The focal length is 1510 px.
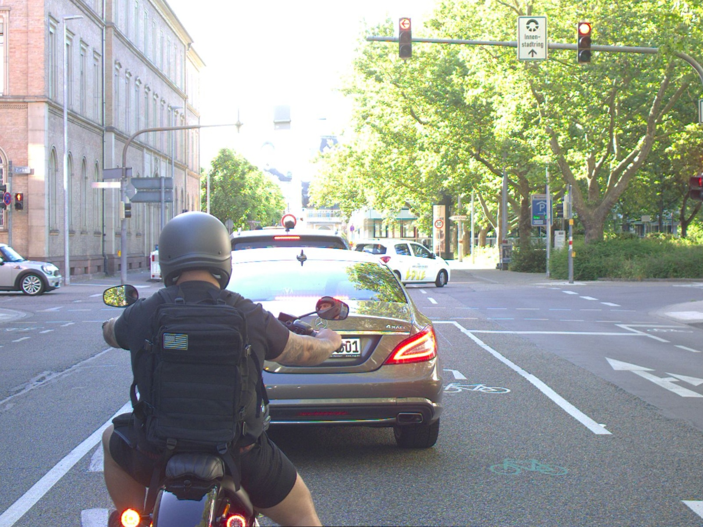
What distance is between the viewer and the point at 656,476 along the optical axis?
979 centimetres

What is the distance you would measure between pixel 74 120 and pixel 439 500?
144ft

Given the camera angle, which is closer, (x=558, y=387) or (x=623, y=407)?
(x=623, y=407)

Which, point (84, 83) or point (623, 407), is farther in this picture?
point (84, 83)

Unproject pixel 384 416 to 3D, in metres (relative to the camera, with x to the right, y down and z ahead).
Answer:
(0.22, 0.99, 9.82)

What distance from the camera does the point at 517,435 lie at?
11.7 metres

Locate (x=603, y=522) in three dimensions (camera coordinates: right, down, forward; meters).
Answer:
(1.37, 1.40, 8.20)

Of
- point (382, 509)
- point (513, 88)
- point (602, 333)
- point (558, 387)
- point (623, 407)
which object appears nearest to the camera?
point (382, 509)

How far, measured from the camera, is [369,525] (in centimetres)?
813

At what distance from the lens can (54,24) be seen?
48121 mm

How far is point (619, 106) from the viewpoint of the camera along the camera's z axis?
6031cm

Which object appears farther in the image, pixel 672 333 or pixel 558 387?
pixel 672 333

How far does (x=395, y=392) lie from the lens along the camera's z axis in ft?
31.6

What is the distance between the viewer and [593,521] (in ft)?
27.0

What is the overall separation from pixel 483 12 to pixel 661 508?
148ft

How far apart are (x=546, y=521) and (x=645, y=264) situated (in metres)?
46.5

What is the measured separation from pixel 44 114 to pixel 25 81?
1.23m

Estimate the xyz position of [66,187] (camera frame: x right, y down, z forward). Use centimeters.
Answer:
(-962, -254, 5067)

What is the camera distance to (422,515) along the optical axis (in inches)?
326

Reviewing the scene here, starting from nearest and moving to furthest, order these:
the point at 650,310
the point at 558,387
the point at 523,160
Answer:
the point at 558,387
the point at 650,310
the point at 523,160

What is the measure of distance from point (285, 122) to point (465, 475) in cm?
4262

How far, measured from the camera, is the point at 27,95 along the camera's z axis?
48.1m

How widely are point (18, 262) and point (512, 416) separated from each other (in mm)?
28954
